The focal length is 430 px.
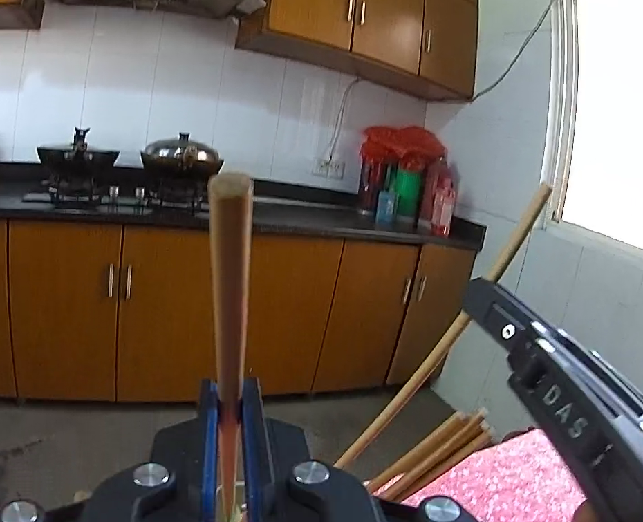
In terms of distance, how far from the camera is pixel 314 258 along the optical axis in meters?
1.542

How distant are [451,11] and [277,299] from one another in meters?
1.618

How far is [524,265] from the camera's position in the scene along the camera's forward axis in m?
1.702

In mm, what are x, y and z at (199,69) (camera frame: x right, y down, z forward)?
(-497, -852, 1683)

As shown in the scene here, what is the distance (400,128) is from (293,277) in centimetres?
117.6

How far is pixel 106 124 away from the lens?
5.118 feet

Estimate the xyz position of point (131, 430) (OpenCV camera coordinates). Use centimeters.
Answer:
(-65.0, 60.0, 130.2)

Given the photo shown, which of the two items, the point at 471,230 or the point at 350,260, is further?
the point at 471,230

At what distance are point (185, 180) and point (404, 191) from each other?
3.501 feet

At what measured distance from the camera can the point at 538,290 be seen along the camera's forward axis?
1.628 meters

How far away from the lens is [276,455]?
0.276 ft

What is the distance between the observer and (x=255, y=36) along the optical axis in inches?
59.98

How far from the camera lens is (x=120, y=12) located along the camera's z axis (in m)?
1.451

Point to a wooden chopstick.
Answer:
(229,287)

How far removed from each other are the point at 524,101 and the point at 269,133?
3.945 ft

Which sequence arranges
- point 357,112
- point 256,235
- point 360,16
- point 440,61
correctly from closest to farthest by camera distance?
point 256,235, point 360,16, point 440,61, point 357,112

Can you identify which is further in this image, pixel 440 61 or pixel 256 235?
pixel 440 61

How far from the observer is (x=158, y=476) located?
6.8 centimetres
